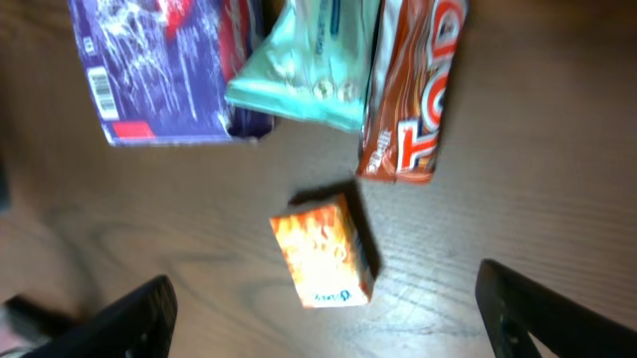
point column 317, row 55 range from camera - 15.9 cm
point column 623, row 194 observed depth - 16.1 cm
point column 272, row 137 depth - 23.7 cm
